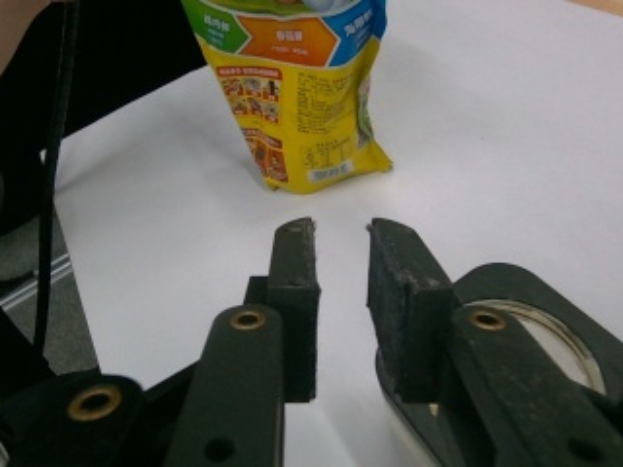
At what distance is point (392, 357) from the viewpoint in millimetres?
84

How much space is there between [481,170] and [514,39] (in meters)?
0.17

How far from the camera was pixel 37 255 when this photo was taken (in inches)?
50.36

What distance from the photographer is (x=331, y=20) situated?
224mm

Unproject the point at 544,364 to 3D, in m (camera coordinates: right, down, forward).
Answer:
(0.034, 0.019, 0.062)

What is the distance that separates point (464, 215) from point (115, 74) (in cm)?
84.2

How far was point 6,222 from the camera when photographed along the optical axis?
119.4 centimetres

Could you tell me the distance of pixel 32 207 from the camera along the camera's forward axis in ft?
3.79

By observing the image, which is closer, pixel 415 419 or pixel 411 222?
pixel 415 419

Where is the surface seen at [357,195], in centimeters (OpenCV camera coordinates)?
(3.4, -2.8, 31.3)

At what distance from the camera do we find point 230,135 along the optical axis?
0.39 m

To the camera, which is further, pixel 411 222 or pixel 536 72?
pixel 536 72

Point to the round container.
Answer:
(567, 359)

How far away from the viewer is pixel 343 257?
28.3 centimetres

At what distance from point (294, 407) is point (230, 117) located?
0.904 feet

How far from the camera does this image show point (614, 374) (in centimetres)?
13.5

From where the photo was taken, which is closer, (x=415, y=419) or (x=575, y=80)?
(x=415, y=419)

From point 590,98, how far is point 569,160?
7.0 centimetres
